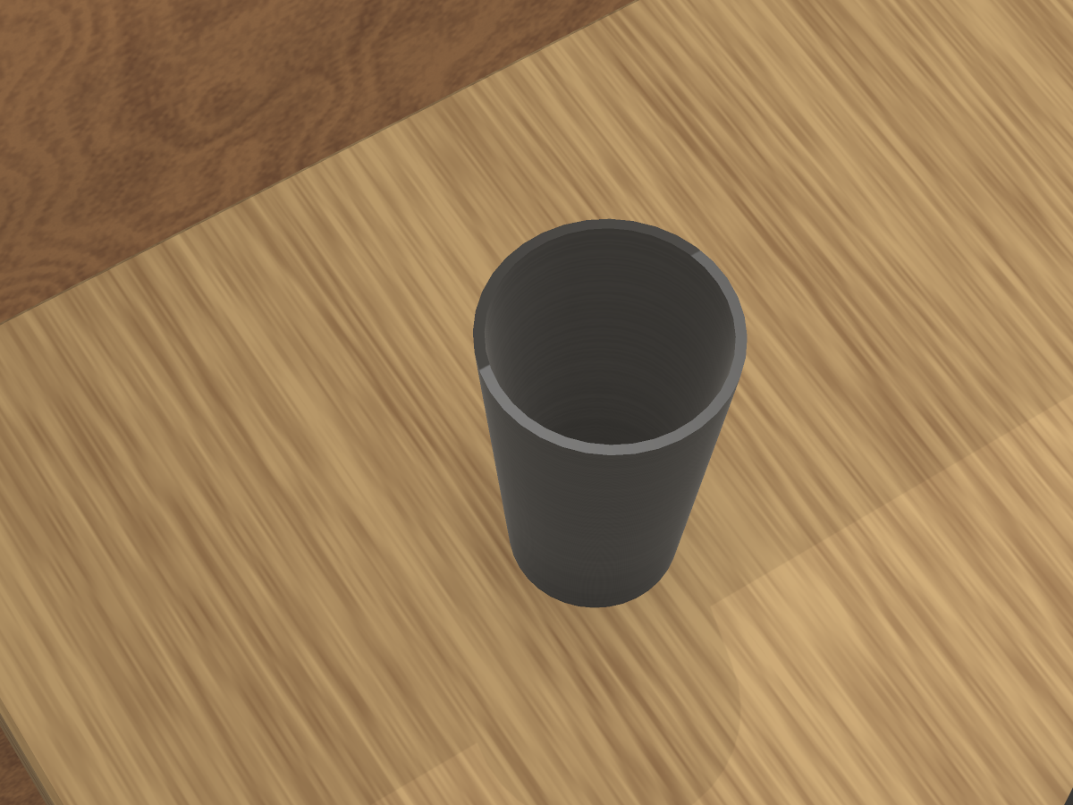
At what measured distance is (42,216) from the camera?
2.976ft

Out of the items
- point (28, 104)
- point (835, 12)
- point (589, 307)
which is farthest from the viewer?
point (835, 12)

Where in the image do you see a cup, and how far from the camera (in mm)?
(604, 376), 810 mm

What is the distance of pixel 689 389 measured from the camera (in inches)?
31.09

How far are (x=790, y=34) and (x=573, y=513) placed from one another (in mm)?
235

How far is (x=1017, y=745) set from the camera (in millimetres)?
807

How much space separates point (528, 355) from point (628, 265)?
4.1 cm

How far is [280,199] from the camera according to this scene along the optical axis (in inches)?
35.12

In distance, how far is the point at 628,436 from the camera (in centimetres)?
83.1

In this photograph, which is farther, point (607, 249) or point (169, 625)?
point (169, 625)

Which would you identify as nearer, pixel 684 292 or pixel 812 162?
pixel 684 292

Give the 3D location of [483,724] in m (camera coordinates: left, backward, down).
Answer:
(0.015, -0.807, 0.091)

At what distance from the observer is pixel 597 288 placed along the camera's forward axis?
2.545 ft

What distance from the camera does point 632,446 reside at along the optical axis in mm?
722

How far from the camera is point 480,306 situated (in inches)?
29.21

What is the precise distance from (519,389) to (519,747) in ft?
0.33

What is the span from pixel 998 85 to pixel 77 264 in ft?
1.00

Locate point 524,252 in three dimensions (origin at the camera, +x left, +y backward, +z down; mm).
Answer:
(3, -750, -39)
